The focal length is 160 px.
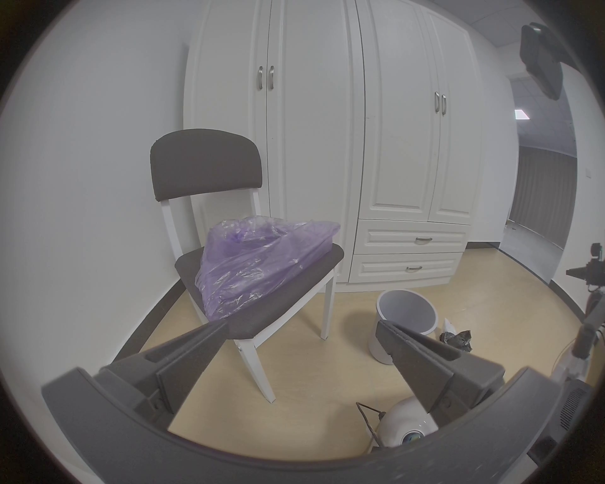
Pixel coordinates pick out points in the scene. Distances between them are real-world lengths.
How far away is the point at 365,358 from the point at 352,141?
87.7 cm

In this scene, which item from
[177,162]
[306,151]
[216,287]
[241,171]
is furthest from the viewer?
[306,151]

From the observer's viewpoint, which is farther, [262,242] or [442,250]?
[442,250]

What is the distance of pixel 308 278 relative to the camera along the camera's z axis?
1.100ft

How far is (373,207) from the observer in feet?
2.30

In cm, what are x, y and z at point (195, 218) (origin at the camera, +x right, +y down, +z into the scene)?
(-53.3, -12.4, 72.1)

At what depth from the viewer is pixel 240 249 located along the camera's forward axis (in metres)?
0.41

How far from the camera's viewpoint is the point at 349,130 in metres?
0.57

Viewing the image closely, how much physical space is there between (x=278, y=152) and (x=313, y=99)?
262 mm

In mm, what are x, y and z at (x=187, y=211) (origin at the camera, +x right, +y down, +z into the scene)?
(-704, -195, 867)

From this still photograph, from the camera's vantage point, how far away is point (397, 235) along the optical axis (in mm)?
755

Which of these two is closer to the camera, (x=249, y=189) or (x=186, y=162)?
(x=186, y=162)

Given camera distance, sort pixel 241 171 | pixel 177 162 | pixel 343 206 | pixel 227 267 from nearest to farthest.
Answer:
pixel 227 267, pixel 177 162, pixel 241 171, pixel 343 206

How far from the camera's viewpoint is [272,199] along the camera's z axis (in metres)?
0.69

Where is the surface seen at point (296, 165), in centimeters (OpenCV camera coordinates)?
(-2.5, -31.6, 63.1)

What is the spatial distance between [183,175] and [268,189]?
1.157 feet

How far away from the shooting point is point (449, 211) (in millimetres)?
692

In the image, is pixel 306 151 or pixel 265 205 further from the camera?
pixel 265 205

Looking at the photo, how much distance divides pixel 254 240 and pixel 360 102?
0.68 metres

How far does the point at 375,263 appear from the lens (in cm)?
82.6

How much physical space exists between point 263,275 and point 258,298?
3.9 centimetres

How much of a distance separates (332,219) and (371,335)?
20.76 inches

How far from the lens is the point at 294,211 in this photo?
71.4 centimetres
